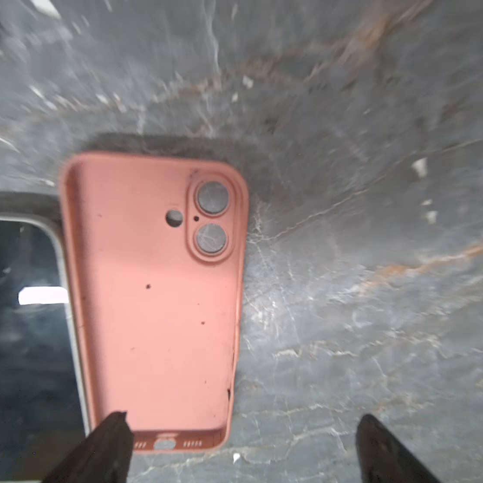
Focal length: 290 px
Based on the photo, the length of the pink phone case is estimated at 6.0 inches.
The estimated width of the pink phone case is 3.1 inches.
